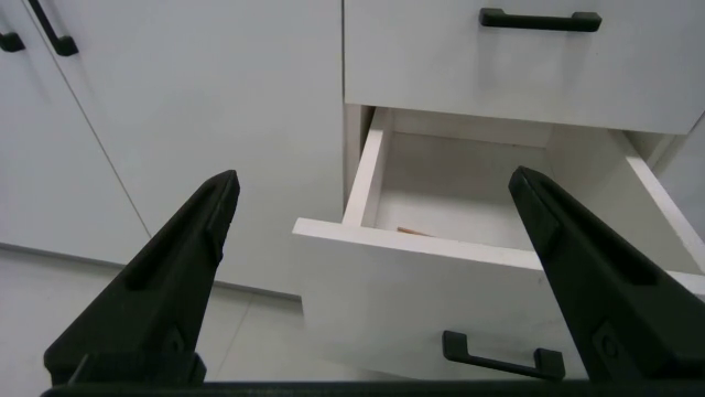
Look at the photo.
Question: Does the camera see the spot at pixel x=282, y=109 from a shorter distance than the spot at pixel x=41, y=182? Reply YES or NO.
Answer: YES.

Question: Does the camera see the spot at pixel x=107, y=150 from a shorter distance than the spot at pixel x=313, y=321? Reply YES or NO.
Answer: NO.

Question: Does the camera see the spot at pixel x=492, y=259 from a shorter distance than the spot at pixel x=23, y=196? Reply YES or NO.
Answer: YES.

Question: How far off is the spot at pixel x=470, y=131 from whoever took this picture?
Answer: 64.9 cm.

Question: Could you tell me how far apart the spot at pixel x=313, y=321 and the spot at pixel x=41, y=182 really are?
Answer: 59.3 cm.

